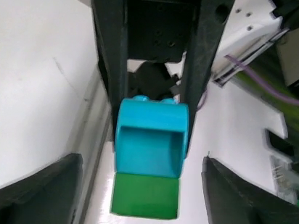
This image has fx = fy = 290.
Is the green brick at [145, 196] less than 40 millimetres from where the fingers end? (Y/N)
Y
